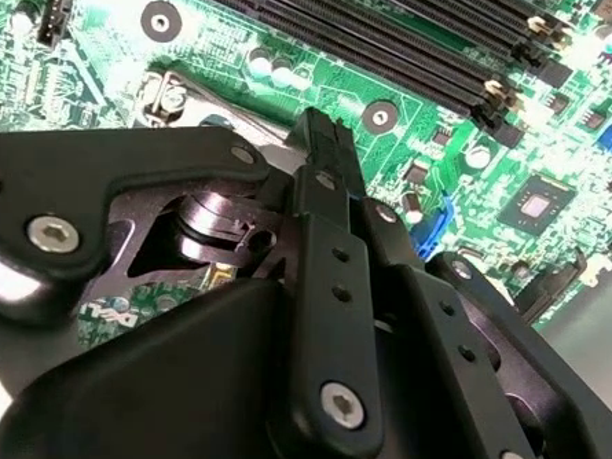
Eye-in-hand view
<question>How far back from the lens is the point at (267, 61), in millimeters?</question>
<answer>168</answer>
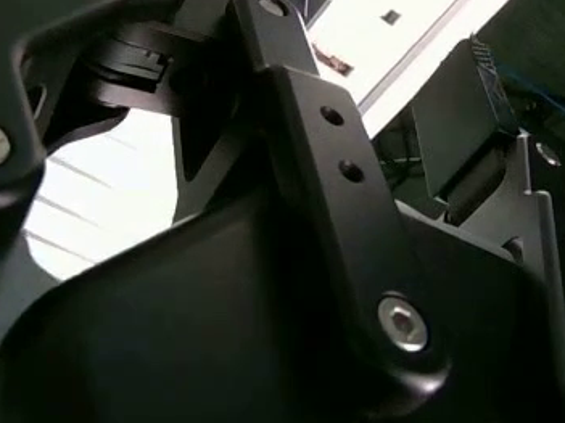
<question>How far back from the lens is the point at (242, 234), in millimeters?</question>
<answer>79</answer>
